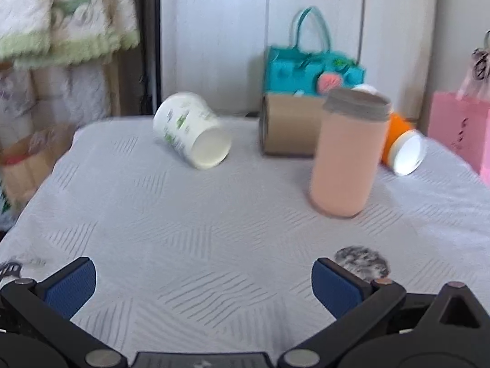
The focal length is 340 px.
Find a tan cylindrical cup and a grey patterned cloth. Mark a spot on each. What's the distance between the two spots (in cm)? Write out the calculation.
Tan cylindrical cup: at (290, 121), depth: about 38.0 cm
Grey patterned cloth: at (204, 260), depth: about 25.2 cm
Difference across the image: about 16.5 cm
Depth difference = 38.0 - 25.2 = 12.8 cm
Distance = sqrt(difference across the image^2 + depth difference^2) = sqrt(16.5^2 + 12.8^2) = 20.9 cm
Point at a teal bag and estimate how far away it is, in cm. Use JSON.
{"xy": [292, 70], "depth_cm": 87.8}
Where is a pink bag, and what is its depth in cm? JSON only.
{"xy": [463, 119], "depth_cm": 82.7}
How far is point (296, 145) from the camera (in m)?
0.392
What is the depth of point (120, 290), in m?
0.222
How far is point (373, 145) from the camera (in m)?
0.257
